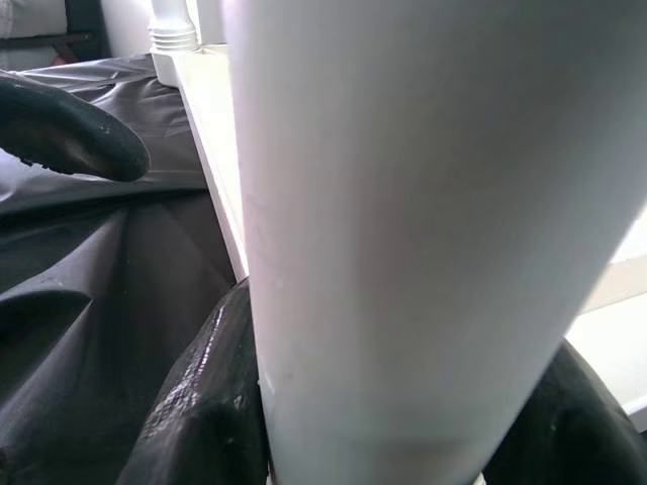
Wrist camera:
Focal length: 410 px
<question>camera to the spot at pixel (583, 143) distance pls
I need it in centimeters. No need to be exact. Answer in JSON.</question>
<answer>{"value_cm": 4}</answer>
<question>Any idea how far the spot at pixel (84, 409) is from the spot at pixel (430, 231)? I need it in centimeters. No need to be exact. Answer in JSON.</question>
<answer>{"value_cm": 11}</answer>
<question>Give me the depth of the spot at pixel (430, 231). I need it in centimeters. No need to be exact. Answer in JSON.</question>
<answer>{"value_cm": 5}</answer>
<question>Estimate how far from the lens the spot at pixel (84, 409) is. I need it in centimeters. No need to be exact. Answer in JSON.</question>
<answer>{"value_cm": 11}</answer>
